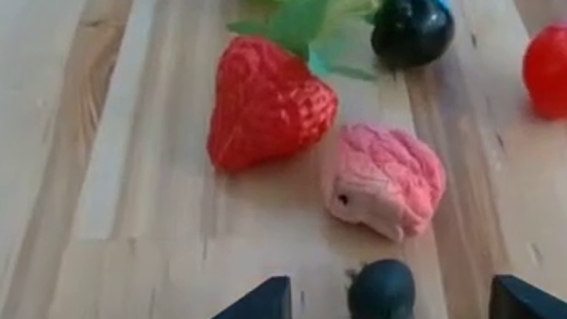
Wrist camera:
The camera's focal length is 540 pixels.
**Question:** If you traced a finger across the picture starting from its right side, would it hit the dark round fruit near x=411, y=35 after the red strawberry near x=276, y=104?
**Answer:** No.

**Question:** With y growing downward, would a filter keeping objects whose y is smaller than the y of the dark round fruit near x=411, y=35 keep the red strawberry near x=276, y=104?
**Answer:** No.

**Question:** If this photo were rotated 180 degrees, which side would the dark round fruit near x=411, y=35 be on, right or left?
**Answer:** Left.

